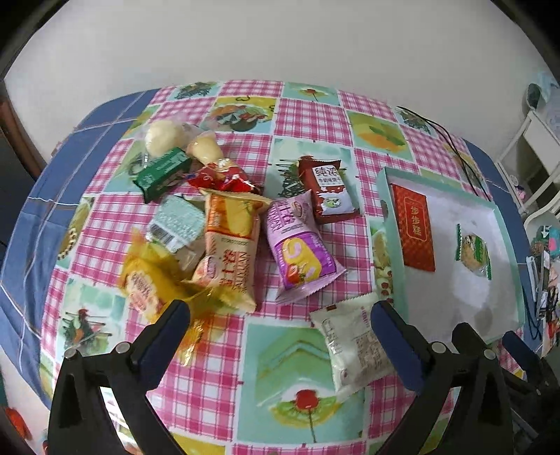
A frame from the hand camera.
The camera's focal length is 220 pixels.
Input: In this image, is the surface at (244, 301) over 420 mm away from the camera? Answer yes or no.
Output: No
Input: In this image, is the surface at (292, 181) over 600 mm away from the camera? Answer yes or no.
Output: No
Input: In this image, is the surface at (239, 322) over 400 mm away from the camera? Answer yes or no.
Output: No
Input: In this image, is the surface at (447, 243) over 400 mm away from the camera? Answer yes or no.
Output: No
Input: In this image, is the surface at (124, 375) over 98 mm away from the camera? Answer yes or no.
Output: No
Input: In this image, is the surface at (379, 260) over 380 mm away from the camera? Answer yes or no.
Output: No
